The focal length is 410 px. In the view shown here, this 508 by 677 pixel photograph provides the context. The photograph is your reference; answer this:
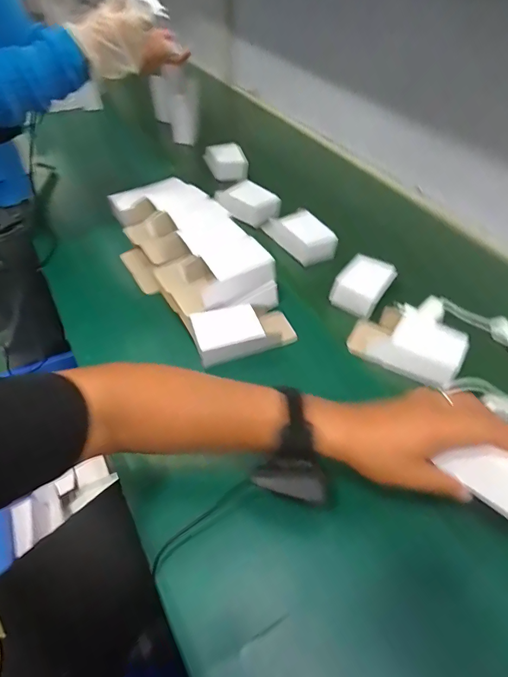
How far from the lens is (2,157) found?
25.58 inches

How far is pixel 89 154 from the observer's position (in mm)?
1151

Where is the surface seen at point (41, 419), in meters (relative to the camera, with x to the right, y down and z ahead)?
(-0.164, 0.062, 0.315)

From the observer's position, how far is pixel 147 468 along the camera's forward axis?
48.1 cm

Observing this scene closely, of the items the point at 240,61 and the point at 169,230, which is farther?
the point at 240,61

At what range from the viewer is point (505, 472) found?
33.5 cm

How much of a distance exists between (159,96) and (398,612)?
3.947 ft

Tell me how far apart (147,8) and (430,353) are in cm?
65.6

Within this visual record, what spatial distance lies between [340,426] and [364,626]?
0.195 m

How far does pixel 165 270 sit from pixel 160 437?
12.96 inches

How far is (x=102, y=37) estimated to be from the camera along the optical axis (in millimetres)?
623

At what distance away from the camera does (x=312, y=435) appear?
351 millimetres

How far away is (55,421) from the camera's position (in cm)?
32.3

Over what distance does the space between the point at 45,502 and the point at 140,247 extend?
2.053 feet

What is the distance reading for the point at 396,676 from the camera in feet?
1.167

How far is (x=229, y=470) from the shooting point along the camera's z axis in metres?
0.504

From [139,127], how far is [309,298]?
834 millimetres

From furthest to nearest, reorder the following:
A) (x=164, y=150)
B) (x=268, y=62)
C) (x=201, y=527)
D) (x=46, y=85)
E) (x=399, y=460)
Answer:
1. (x=268, y=62)
2. (x=164, y=150)
3. (x=46, y=85)
4. (x=201, y=527)
5. (x=399, y=460)

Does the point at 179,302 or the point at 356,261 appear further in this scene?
the point at 356,261

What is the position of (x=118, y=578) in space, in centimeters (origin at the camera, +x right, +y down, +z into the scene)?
(-19.7, 34.7, 59.2)

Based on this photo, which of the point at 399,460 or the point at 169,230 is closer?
the point at 399,460

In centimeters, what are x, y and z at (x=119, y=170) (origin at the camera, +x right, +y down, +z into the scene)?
(-37.4, -46.6, 113.7)

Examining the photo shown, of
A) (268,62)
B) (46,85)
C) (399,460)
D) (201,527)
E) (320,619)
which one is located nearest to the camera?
(399,460)
